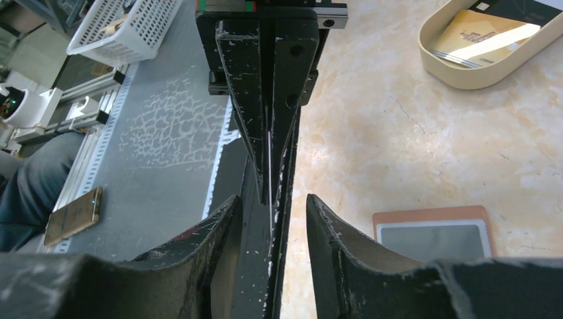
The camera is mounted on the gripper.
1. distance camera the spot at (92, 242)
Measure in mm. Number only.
535
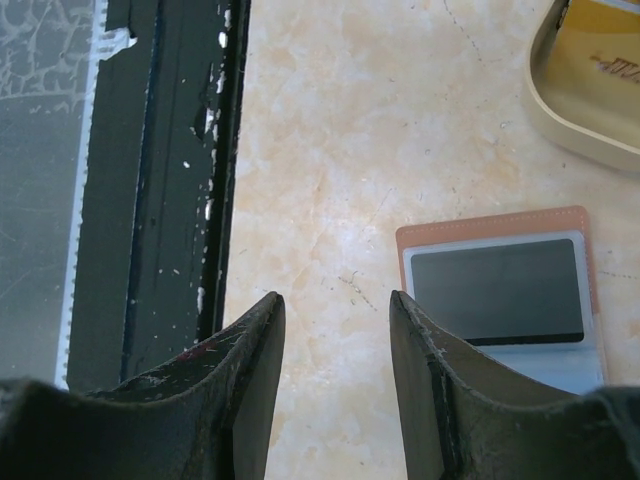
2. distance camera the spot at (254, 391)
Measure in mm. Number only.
96
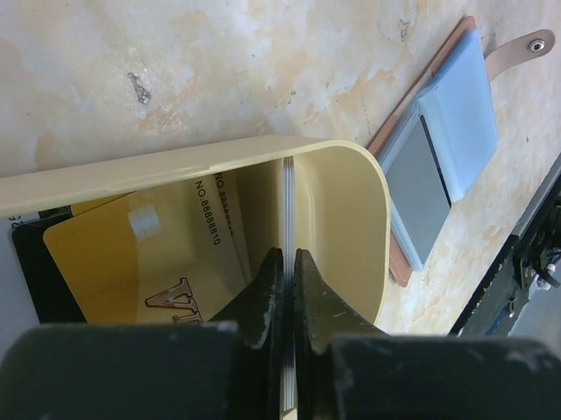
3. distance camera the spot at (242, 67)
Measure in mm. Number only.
148
